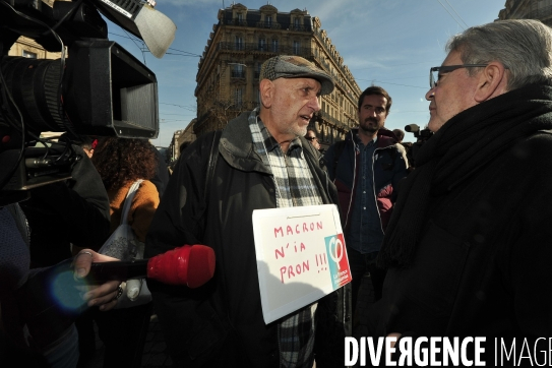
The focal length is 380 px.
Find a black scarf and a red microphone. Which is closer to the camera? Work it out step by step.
Black scarf: pixel (464, 158), depth ≈ 86.1 cm
Red microphone: pixel (162, 267), depth ≈ 70.6 cm
Compare the depths: 70.6 < 86.1
Answer: red microphone
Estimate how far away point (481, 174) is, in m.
0.853
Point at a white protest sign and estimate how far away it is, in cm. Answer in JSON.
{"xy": [298, 256], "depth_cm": 108.8}
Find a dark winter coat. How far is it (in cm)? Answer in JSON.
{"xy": [381, 173], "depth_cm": 197.0}
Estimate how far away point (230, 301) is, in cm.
105.6
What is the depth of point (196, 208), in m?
1.073
